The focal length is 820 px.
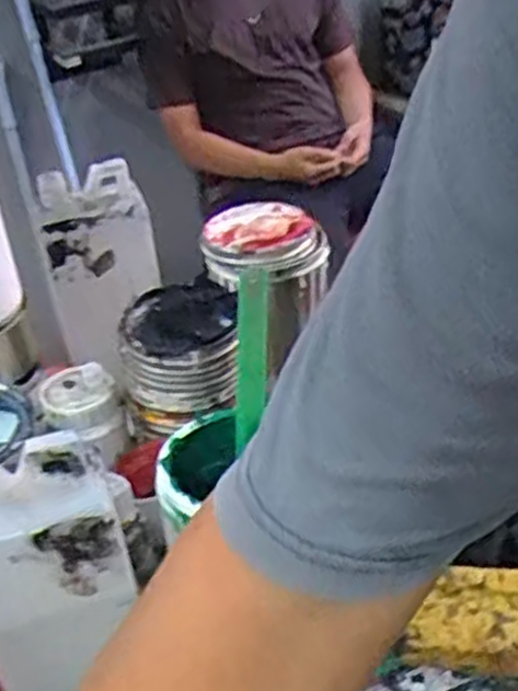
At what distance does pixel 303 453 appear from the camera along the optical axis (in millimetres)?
269

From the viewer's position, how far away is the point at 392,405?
0.819ft

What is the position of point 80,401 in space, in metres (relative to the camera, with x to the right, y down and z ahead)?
(-0.143, 0.045, 0.655)

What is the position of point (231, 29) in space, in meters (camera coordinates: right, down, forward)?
(-0.060, -0.665, 1.841)

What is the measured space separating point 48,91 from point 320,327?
174.7 centimetres

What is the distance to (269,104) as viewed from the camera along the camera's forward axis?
6.125ft

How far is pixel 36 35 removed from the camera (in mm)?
1780

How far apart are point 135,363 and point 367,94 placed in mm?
1449

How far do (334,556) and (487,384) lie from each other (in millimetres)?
77

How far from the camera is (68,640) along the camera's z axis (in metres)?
0.464

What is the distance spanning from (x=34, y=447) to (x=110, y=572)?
0.280 feet

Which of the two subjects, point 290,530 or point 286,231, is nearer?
point 290,530

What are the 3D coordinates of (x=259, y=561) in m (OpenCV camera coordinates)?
(0.000, 0.073, 0.272)

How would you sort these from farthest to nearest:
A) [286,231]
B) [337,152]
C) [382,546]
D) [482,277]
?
[337,152] > [286,231] > [382,546] > [482,277]

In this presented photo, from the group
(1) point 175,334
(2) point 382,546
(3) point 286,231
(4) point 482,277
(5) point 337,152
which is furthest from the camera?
(5) point 337,152

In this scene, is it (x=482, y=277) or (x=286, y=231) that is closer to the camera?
(x=482, y=277)

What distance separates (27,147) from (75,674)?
171.4 cm

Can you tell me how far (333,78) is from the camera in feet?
6.511

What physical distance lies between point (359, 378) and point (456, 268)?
0.148 ft

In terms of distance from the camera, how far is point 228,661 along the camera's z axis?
10.70 inches

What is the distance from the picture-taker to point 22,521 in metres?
0.417

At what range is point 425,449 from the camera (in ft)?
0.801

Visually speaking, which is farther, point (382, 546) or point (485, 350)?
point (382, 546)
